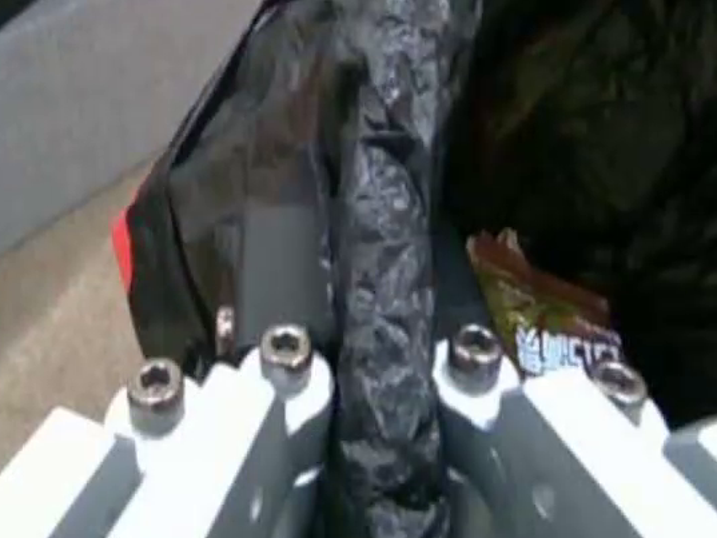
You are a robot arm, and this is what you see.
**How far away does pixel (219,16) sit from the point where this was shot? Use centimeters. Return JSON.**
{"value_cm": 63.1}

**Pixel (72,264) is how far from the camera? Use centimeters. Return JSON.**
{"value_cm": 57.4}

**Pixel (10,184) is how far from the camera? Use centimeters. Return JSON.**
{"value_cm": 51.9}

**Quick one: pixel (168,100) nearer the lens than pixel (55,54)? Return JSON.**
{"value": false}

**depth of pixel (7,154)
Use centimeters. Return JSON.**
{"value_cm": 50.0}

